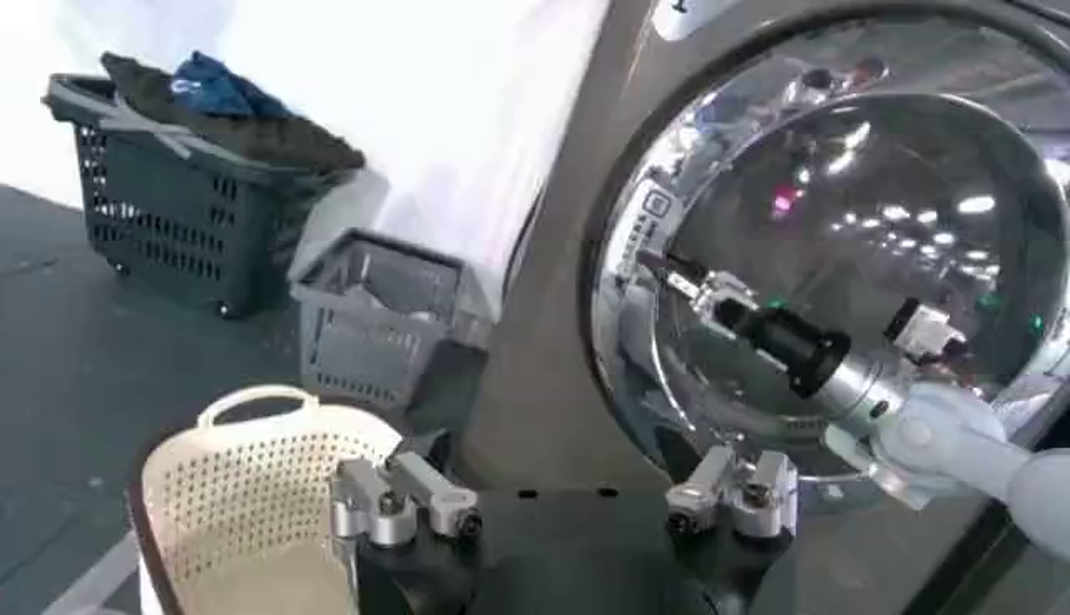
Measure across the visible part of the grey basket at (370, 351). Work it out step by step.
True size ≈ 24.1 cm
Edge pixels: (298, 299), (441, 341)
Size in the image = √((441 - 298)² + (341 - 299)²) = 149 px
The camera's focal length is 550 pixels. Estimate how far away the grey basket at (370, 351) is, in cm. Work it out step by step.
Depth = focal length × true size / size in the image = 550 × 24.1 / 149 = 89.0 cm
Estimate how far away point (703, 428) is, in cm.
64.2
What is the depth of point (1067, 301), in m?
0.573
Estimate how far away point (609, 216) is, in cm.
56.5
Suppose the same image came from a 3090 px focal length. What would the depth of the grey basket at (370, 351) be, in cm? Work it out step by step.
Depth = focal length × true size / size in the image = 3090 × 24.1 / 149 = 499.8 cm
